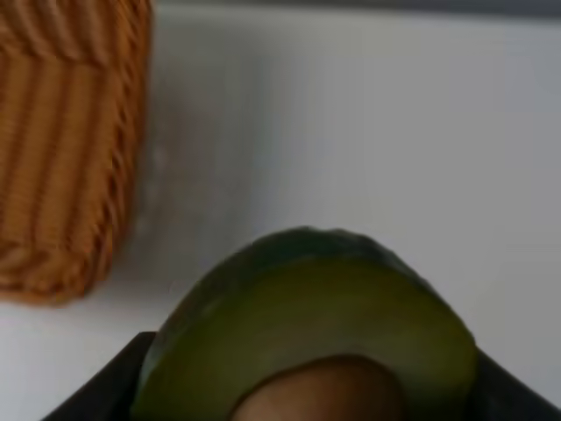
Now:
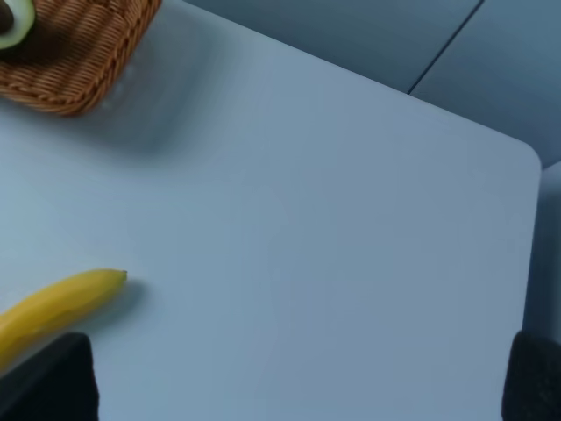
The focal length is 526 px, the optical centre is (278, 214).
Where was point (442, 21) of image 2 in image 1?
out of view
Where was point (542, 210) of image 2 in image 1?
out of view
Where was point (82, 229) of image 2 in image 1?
out of view
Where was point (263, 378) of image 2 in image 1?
out of view
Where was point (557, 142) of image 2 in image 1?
out of view
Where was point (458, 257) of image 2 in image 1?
out of view
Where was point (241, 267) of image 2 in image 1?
out of view
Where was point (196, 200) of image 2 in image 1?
hidden
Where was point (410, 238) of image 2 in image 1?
out of view
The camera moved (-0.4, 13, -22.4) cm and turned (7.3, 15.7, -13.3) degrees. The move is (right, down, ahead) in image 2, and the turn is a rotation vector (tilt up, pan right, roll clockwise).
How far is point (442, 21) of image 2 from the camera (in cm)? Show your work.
Same point in image 1: out of view, so can't triangulate
Depth ≈ 61.6 cm
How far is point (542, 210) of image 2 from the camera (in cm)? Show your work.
Same point in image 1: out of view, so can't triangulate
Depth ≈ 72.7 cm
